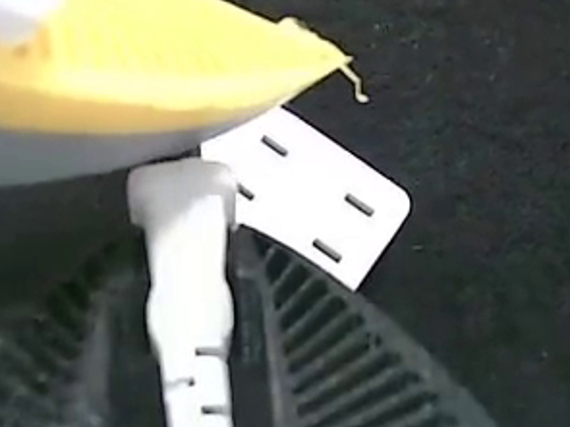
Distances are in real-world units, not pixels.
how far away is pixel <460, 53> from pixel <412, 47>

1.2 cm.

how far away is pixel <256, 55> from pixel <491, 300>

11.4 cm.

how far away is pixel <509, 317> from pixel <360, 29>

7.8 cm.

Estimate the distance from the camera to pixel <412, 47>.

21.9 cm.

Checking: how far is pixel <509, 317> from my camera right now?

20.5 cm.

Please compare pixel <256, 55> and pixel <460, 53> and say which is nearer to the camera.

Pixel <256, 55>.

